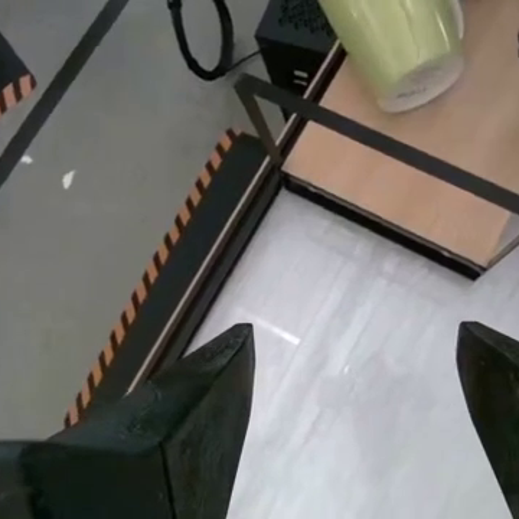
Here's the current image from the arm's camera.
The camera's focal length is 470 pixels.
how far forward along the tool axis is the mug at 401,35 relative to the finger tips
29.5 cm forward.
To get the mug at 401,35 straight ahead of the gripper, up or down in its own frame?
Up.
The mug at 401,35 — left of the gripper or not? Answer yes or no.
No.
